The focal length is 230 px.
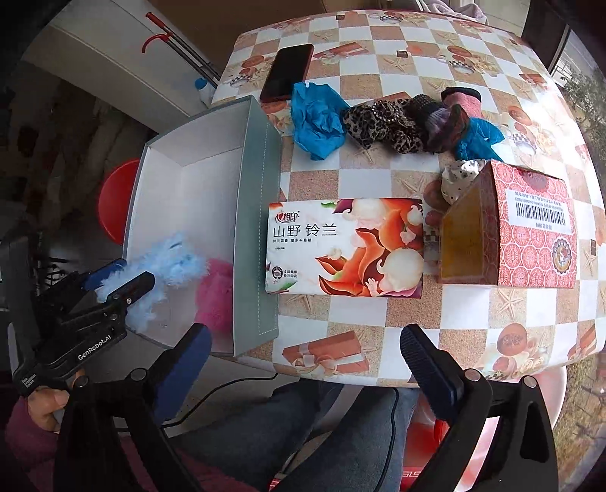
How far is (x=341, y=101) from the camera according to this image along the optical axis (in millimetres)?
237

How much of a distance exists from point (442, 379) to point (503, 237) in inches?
3.44

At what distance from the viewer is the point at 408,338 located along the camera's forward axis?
0.10m

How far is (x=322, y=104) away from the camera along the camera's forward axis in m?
0.23

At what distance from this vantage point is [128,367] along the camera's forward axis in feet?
3.86

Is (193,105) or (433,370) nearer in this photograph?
(433,370)

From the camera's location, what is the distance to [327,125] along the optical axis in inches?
9.44

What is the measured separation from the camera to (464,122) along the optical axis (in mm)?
181

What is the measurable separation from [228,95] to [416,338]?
490 millimetres

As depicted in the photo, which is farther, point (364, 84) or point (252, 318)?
point (364, 84)

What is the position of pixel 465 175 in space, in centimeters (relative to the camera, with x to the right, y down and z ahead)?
(18.2, -9.5, 20.8)

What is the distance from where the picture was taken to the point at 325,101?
0.771ft

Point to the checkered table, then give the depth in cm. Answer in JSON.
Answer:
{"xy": [379, 318], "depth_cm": 24.8}

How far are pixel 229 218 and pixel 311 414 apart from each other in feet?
1.30

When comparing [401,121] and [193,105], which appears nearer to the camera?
[401,121]

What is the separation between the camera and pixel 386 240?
195mm

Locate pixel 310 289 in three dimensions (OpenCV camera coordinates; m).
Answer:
(0.005, 0.028, 0.214)

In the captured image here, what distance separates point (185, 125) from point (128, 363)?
66.83 inches
